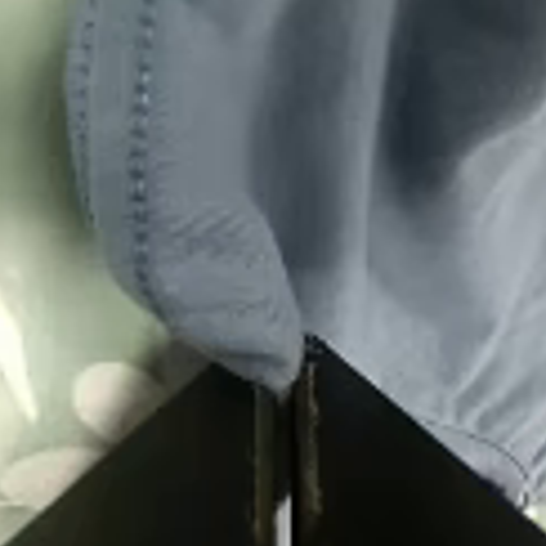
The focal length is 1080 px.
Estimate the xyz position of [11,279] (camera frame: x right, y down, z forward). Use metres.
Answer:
(-0.040, 0.001, 0.165)

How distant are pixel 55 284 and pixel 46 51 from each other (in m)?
0.04

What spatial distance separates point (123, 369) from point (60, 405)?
0.01m

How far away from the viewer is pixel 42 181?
0.520ft

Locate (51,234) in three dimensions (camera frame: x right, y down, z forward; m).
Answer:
(-0.034, -0.006, 0.165)

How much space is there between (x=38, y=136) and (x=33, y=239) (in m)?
0.02

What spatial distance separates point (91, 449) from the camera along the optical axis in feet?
0.66

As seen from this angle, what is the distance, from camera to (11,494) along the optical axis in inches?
7.64

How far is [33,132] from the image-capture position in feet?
0.50

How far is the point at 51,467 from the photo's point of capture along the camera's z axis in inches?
7.75

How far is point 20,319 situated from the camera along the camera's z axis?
0.562 feet

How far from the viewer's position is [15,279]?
0.17m

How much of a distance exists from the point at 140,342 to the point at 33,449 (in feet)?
0.09

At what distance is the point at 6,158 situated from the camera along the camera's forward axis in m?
0.15

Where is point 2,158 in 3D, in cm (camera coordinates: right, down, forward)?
(-3.8, -1.6, 15.1)

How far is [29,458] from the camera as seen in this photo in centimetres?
19.1
